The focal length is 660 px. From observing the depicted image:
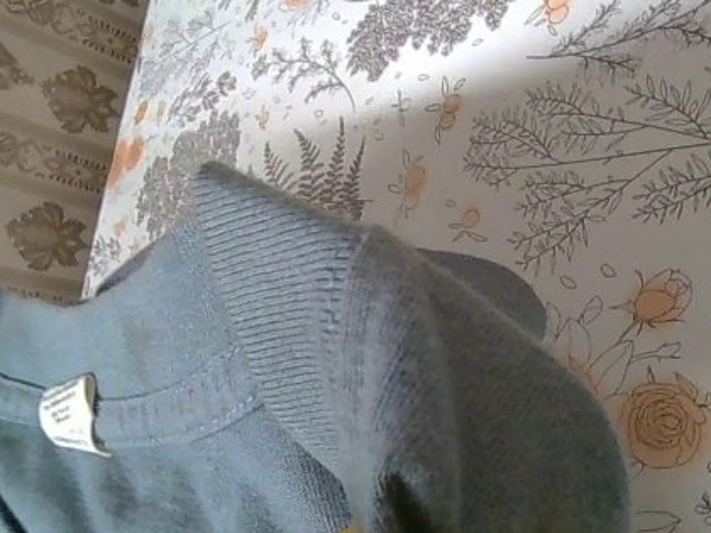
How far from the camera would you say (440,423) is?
0.216 ft

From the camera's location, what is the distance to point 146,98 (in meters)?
0.599

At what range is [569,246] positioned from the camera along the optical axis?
0.762 feet

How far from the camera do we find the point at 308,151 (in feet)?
1.240

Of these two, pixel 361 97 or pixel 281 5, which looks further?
pixel 281 5

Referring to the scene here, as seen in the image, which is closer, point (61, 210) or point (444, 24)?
point (444, 24)

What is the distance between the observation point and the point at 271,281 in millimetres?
86

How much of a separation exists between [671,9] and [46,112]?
61.0cm

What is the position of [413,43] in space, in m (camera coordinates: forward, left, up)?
(0.328, -0.029, 0.109)

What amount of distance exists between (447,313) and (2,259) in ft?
2.189

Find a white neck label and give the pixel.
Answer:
(70, 413)

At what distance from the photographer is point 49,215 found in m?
0.674

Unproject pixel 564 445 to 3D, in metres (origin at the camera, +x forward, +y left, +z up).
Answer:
(0.071, -0.023, -0.020)

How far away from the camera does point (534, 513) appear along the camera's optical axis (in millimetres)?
69

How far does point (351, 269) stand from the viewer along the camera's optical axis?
0.249ft

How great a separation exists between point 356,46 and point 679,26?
187 mm

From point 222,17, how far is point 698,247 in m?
0.417

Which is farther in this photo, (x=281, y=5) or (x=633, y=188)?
(x=281, y=5)
